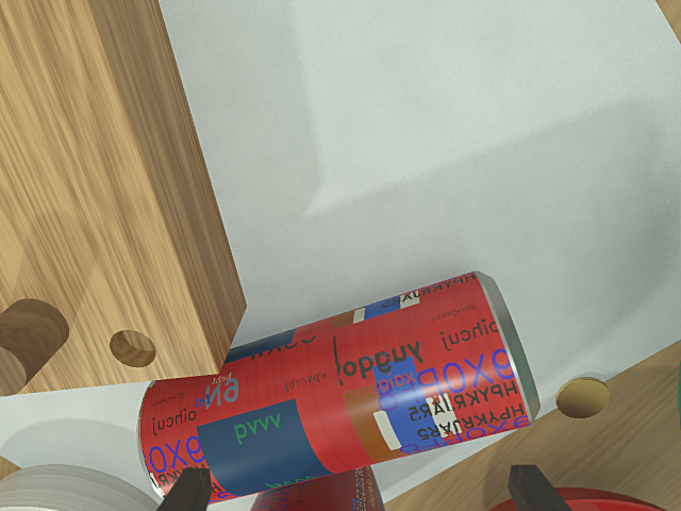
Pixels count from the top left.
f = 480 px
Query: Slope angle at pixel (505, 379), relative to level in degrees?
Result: 18
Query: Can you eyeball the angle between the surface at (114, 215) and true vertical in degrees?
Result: 90
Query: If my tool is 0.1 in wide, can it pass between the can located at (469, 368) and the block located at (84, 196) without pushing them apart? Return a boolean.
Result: True
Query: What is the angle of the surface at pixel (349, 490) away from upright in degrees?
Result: 12
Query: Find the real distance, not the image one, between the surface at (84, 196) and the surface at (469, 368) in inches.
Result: 4.6
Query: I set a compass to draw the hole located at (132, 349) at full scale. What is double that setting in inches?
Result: 0.6
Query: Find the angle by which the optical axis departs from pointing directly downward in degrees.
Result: 26
